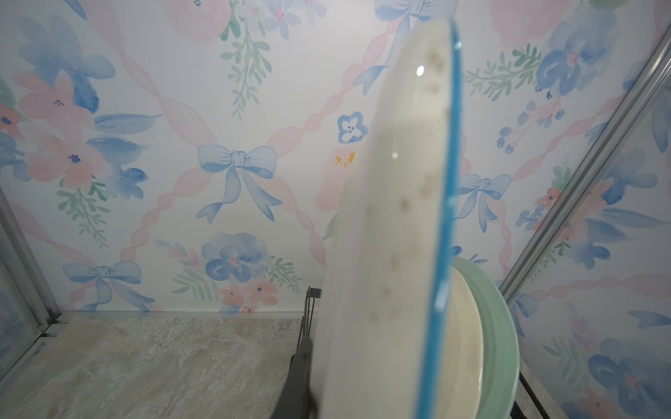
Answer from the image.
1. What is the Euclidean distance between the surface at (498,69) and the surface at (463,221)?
31.9 centimetres.
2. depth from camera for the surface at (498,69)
45.0 centimetres.
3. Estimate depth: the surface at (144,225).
47.8 centimetres.
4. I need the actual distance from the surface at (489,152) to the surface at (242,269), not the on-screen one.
62.4 centimetres.
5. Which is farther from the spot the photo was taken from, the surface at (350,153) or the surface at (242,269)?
The surface at (242,269).
